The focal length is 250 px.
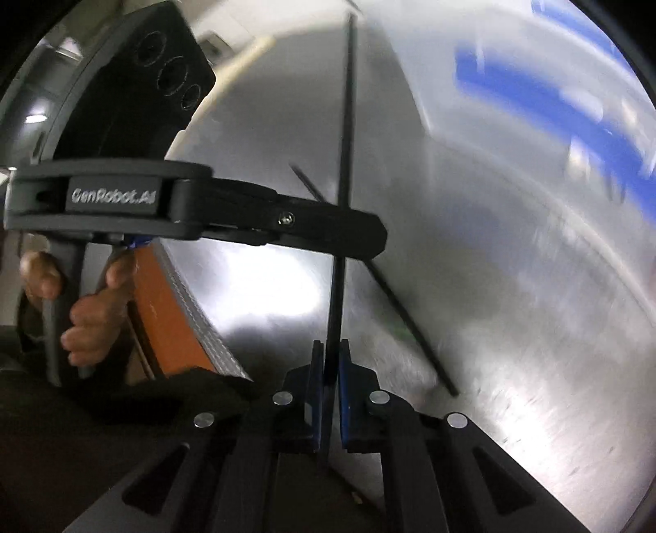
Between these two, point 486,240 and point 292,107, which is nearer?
point 486,240

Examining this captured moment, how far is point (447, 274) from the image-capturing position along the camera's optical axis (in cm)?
21.2

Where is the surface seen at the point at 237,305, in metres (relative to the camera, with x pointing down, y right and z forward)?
(0.023, -0.111, 0.315)

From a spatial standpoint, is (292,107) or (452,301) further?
(292,107)

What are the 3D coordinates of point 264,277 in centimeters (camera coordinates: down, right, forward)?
(-1.3, -7.1, 30.3)

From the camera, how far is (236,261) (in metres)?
0.330

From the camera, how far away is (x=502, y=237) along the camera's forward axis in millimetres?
191

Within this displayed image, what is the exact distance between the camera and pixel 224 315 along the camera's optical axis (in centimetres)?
32.2

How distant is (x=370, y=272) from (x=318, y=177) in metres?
0.144

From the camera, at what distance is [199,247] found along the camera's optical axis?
1.243 ft

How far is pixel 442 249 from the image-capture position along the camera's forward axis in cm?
21.7

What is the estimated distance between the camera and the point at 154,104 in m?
0.086

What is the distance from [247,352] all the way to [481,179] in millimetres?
329

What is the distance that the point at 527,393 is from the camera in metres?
0.154

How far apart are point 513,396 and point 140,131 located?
327 millimetres

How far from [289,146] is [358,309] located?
0.266 metres

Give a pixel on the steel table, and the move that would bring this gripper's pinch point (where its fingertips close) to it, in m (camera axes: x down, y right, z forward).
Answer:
(513, 328), offset (-0.001, 0.165, 0.045)
